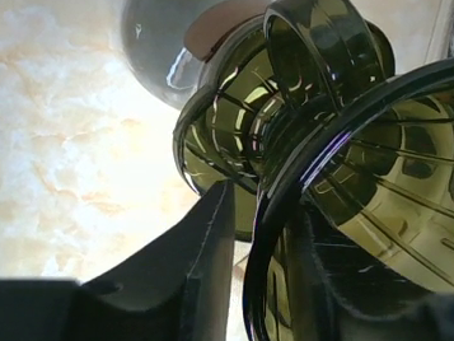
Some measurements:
what's the forward distance to the amber dripper from the fingertips along the approach axis
Measure in inches. Tell me briefly.
Close to 0.8 inches.

aligned with the amber dripper within 2 inches? True or false?
False.

